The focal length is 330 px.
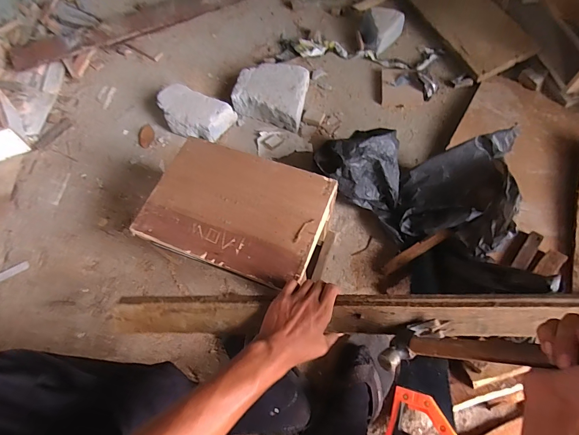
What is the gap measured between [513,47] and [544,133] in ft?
0.912

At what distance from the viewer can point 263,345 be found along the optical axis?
0.419 metres

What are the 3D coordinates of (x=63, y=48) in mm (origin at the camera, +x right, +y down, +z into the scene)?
(-744, -556, 1100)

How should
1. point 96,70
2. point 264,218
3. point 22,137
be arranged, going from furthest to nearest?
point 96,70 → point 22,137 → point 264,218

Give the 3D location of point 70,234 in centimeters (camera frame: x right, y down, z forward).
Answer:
(-55.8, 4.3, 85.1)

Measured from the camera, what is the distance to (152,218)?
1.994 ft

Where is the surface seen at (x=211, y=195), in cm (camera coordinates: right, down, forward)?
(-14.4, -4.1, 61.5)

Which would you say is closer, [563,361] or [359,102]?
[563,361]

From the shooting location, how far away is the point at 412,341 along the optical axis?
0.429 metres

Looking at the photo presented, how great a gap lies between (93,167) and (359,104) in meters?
0.770

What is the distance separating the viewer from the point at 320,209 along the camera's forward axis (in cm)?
59.0

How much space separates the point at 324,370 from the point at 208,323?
31.9 centimetres

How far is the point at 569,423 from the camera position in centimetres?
26.0

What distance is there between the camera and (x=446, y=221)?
0.691m

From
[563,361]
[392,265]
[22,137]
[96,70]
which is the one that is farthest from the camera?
[96,70]

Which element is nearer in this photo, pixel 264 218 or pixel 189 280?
pixel 264 218

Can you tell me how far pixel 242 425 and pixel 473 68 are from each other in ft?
3.446

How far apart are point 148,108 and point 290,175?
2.034 ft

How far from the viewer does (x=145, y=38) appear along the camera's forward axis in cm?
112.1

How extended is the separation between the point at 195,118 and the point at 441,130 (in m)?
0.668

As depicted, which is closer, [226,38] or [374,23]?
[374,23]

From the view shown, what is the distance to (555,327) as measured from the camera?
11.93 inches

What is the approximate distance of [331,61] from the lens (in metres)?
1.045
